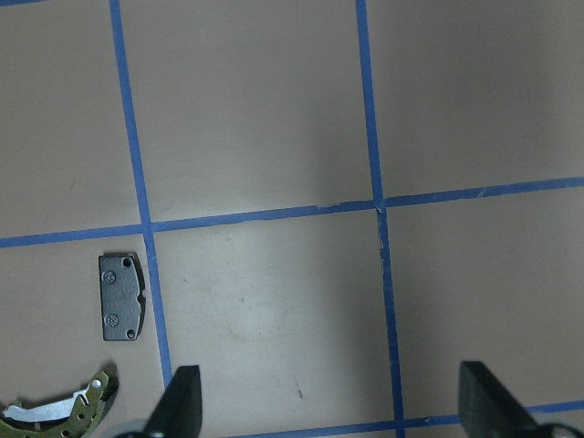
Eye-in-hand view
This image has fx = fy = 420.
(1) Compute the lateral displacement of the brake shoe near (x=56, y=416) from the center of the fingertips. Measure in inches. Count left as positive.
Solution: 10.4
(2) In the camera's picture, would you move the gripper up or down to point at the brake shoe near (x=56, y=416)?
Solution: down
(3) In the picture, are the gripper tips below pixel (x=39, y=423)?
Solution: no
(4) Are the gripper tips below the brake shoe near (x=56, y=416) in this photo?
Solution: no
